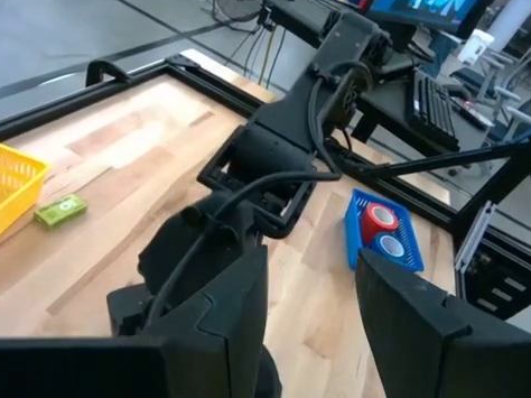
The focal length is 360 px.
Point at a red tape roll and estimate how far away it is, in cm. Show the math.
Pixel: (380, 222)
Endpoints: (367, 207), (380, 232)
Apparent size = sqrt((380 - 367)^2 + (232 - 207)^2) = 28 px
Physical size ≈ 5.4 cm
Depth = focal length * physical size / apparent size = 360 * 5.4 / 28 = 69.4 cm
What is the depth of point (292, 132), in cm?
30.1
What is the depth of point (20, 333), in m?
0.370
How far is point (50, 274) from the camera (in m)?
0.423
